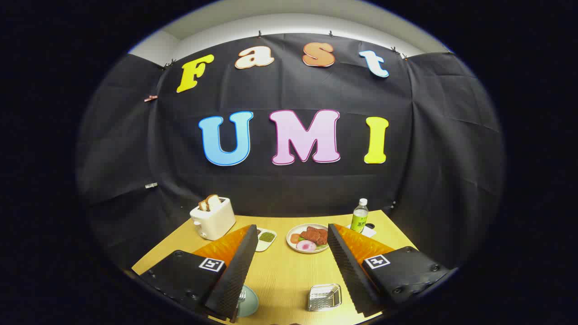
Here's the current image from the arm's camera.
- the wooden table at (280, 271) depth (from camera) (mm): 370
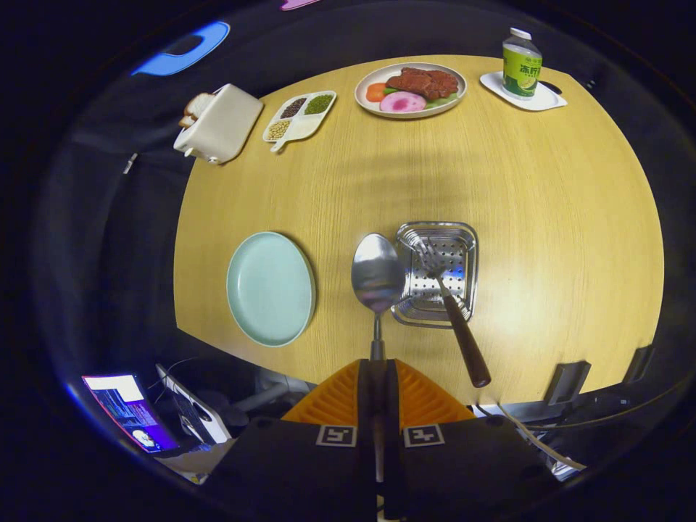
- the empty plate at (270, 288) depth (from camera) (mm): 385
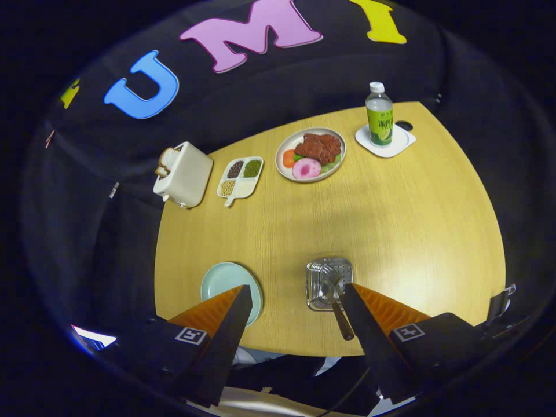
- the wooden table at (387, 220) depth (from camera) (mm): 340
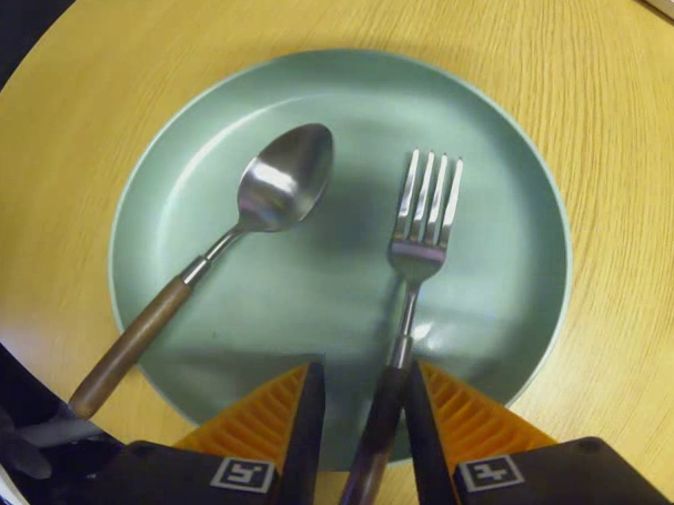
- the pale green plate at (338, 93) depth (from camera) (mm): 166
